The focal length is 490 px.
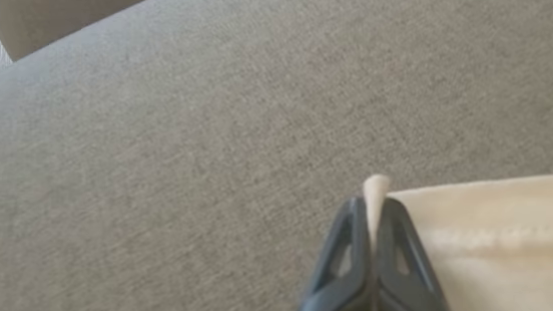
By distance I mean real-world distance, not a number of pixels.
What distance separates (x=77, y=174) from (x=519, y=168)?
0.391 ft

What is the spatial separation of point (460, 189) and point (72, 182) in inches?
4.20

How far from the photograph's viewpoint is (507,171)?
0.337 ft

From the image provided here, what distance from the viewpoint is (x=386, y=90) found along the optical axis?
0.419 feet

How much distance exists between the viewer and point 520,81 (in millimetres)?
115

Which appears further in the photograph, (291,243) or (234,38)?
(234,38)

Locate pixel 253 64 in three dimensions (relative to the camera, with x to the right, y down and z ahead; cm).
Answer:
(-0.6, -2.8, 15.3)

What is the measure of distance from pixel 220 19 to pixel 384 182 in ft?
0.310

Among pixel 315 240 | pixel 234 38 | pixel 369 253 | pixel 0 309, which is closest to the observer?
pixel 369 253

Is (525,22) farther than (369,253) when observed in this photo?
Yes

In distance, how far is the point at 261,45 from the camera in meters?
0.158

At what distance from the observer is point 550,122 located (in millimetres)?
106

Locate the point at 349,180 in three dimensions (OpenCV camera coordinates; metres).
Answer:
(0.017, 0.006, 0.116)

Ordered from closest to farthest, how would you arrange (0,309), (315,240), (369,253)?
(369,253)
(315,240)
(0,309)

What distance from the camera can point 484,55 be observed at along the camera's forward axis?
124mm

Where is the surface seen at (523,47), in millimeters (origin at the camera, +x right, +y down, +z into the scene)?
(65, -29, 121)

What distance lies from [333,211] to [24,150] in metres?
0.105

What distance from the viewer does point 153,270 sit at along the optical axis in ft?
0.396

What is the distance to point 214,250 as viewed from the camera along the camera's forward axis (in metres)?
0.118

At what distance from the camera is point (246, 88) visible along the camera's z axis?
0.147m

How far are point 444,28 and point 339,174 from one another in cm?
5.5

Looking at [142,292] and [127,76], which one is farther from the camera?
[127,76]
